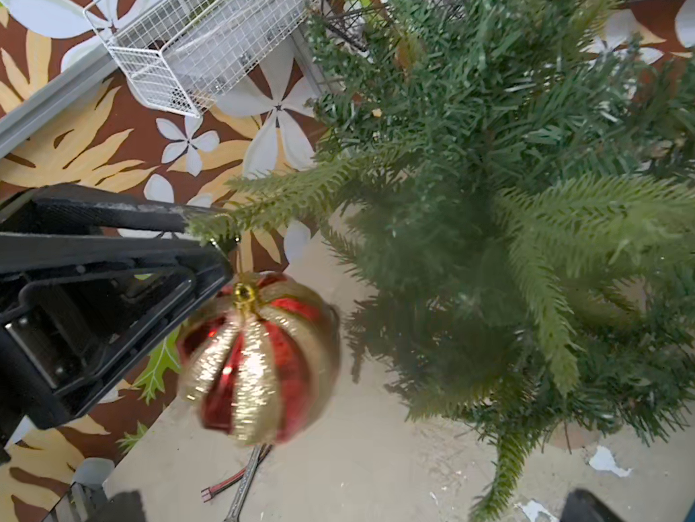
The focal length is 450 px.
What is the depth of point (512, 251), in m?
0.225
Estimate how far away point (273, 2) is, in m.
0.592
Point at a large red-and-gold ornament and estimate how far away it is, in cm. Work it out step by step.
Position in the image: (259, 341)
Opposite edges: (181, 359), (338, 357)
Span in the image = sqrt((338 - 181)^2 + (359 - 357)^2) = 157 px
Real span ≈ 6.7 cm
Distance from the camera = focal length * real span / span in the image = 450 * 6.7 / 157 = 19.2 cm
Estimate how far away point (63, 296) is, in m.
0.162
